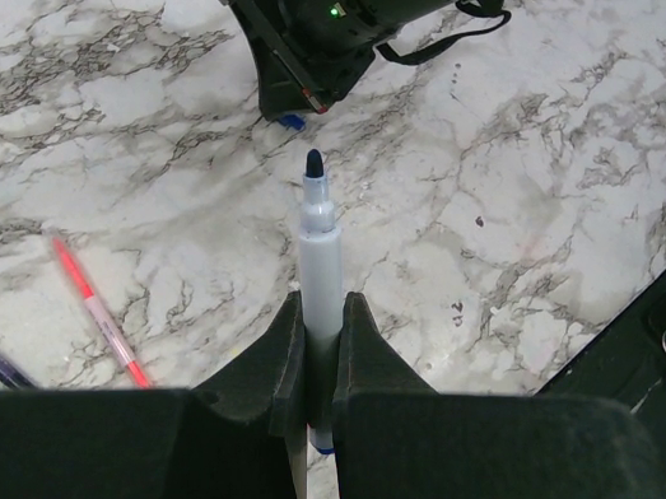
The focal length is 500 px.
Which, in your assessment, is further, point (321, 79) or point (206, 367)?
point (206, 367)

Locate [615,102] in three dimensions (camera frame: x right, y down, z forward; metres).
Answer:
(0.302, -0.157, 0.515)

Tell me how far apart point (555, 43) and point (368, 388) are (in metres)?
0.547

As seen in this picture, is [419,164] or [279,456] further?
[419,164]

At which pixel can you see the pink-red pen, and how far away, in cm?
(96, 308), 32.0 cm

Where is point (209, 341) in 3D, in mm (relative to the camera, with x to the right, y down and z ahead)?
(-82, 62, 338)

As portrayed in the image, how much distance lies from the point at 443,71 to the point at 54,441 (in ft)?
1.565

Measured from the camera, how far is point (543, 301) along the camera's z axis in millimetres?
422

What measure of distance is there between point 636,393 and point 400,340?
22.3 centimetres

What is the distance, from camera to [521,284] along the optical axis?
1.377 feet

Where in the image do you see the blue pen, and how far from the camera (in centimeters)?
(320, 261), 10.2 centimeters

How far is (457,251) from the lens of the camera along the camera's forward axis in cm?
41.1

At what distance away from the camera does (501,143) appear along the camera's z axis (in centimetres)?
45.4

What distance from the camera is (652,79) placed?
54.2 centimetres

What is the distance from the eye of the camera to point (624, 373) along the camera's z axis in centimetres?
42.3

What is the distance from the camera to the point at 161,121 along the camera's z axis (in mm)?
370

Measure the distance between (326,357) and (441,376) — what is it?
0.942 ft

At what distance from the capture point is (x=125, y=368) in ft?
1.045
